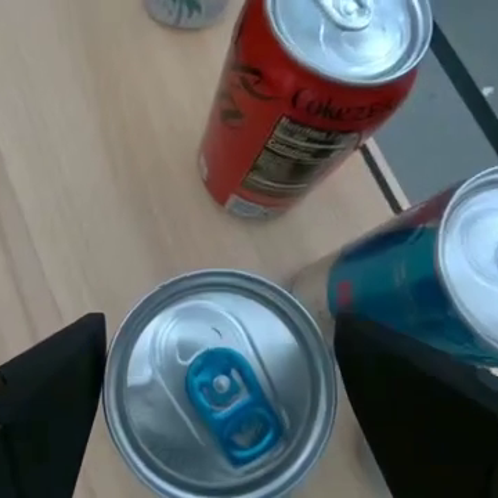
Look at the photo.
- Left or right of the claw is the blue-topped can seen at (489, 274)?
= right
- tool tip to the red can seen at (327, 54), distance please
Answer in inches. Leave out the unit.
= 3.5
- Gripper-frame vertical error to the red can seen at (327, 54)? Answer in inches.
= up: 2.5
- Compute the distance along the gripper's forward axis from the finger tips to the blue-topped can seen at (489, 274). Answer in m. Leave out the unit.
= 0.007
